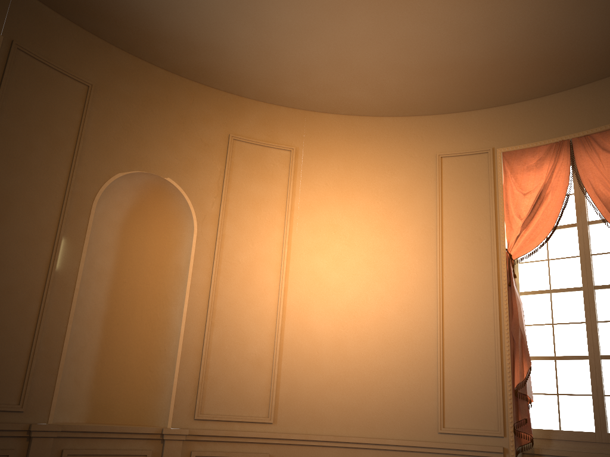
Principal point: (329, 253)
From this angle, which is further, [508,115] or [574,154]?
[508,115]

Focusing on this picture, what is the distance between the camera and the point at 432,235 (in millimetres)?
5362

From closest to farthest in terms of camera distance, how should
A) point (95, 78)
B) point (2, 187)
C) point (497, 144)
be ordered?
point (2, 187), point (95, 78), point (497, 144)

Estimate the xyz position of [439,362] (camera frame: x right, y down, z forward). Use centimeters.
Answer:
(103, 103, 495)

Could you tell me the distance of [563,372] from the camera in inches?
186

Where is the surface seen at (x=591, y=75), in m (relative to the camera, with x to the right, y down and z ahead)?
(2.47, -1.67, 4.98)

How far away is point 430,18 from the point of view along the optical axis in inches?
173

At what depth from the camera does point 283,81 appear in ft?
17.5

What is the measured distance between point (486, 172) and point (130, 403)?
409cm

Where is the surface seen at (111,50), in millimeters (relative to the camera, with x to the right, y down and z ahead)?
(-2031, -1881, 4915)

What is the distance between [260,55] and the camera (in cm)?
496

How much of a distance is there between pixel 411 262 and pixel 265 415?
2.04 metres

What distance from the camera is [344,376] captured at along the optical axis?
16.5 feet

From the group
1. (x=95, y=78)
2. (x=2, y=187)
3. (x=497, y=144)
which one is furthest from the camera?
(x=497, y=144)

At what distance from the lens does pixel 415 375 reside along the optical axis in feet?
16.4

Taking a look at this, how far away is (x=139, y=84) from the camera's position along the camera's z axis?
16.6ft

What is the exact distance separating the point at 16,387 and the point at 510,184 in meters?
4.64

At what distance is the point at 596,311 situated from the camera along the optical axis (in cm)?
470

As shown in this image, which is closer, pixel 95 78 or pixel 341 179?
pixel 95 78

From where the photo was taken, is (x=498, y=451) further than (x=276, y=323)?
No

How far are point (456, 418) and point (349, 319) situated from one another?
4.37 ft

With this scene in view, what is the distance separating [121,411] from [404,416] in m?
2.57

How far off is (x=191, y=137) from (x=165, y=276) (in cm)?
140
